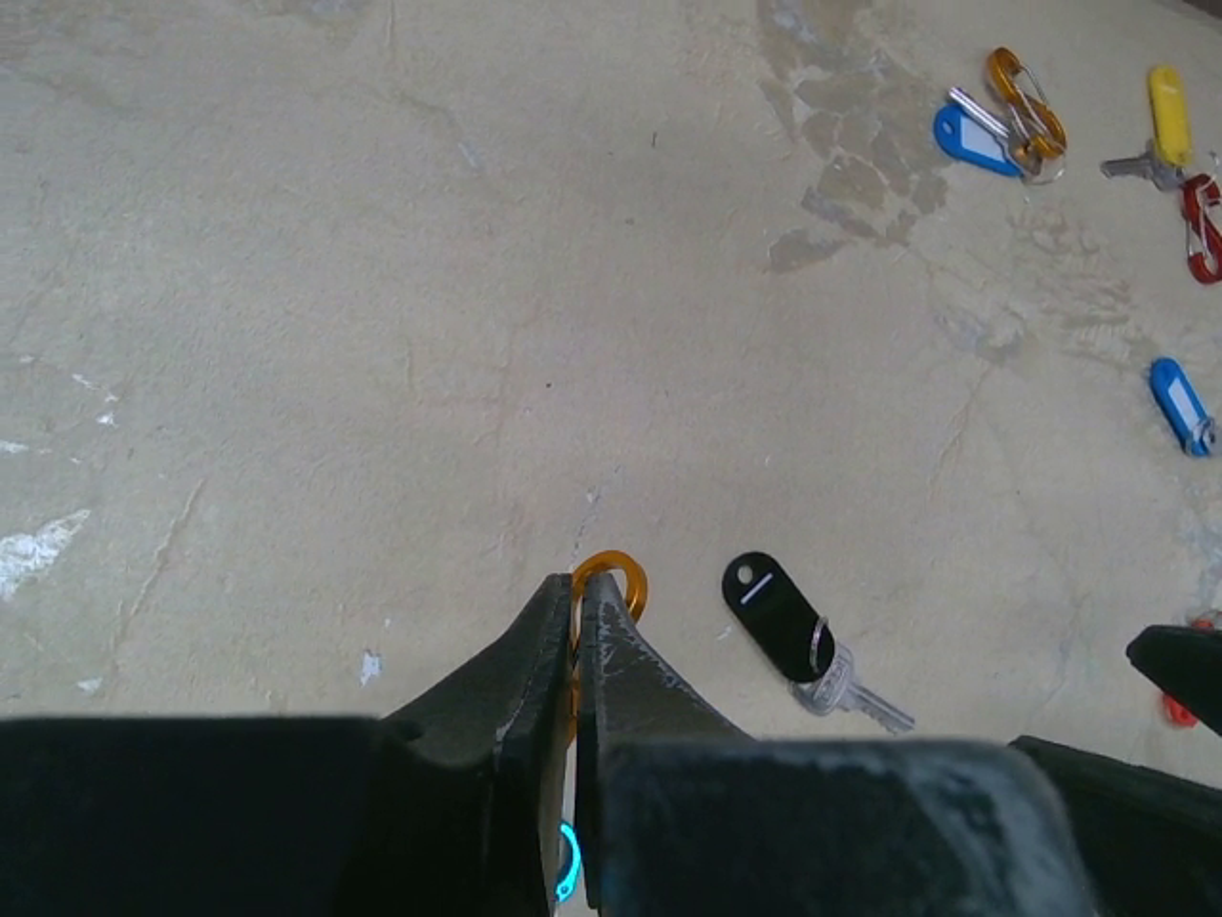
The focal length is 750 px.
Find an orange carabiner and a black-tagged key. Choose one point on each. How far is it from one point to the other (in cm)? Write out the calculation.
Orange carabiner: pixel (1037, 142), depth ≈ 30.3 cm
Black-tagged key: pixel (760, 593), depth ≈ 24.2 cm
Gap across the image ≈ 21.5 cm
Depth gap = 30.3 - 24.2 = 6.1 cm
Total distance = √(gap across the image² + depth gap²) = √(21.5² + 6.1²) = 22.3 cm
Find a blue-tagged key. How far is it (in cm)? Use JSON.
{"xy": [1177, 400], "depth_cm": 32.2}
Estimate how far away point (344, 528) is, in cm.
20.1
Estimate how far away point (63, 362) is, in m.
0.181
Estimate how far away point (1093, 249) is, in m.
0.319
